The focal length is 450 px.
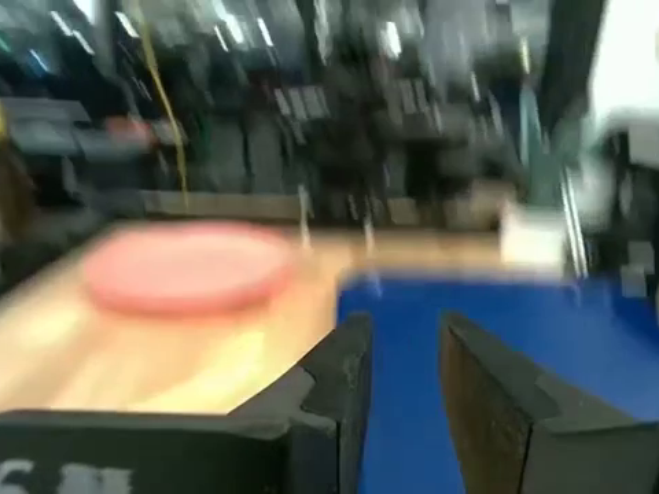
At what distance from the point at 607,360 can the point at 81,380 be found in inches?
18.91

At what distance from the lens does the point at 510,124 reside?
0.66 m

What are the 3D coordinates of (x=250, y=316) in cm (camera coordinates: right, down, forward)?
(-8.5, 7.6, 49.2)

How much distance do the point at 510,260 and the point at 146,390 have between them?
1.721ft

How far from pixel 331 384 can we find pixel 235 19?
3.35 m

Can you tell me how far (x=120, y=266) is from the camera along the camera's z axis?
60.3cm

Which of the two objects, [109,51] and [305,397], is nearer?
[305,397]

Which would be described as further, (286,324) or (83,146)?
(83,146)

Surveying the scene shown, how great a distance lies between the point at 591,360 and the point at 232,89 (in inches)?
124.58

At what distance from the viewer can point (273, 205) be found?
2.746 ft

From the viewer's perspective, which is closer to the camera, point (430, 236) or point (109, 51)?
point (430, 236)

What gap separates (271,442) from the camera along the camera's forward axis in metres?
0.04

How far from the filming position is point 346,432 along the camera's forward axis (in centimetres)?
6.2

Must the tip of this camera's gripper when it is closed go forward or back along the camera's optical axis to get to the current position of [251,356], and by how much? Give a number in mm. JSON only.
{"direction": "forward", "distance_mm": 314}

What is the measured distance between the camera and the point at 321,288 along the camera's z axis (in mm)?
560

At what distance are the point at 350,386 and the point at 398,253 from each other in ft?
2.05

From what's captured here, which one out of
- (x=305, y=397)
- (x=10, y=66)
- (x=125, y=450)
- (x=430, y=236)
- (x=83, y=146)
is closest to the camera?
(x=125, y=450)

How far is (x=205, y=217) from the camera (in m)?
0.79

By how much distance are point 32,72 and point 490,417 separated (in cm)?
340.5

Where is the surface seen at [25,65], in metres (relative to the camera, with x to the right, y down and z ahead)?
(-1.782, -1.071, 2.742)

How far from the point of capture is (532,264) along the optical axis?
0.64 metres

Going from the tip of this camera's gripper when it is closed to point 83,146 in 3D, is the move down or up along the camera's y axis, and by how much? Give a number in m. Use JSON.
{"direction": "up", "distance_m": 0.436}

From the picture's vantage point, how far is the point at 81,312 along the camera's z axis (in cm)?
48.9

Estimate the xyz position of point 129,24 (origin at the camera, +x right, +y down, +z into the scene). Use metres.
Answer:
(-1.242, -1.395, 2.869)

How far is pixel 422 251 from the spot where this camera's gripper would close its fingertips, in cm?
59.7

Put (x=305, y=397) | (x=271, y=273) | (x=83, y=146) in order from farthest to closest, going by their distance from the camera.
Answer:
1. (x=83, y=146)
2. (x=271, y=273)
3. (x=305, y=397)

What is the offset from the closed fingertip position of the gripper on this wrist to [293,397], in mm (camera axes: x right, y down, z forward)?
(-23, 1, -45)
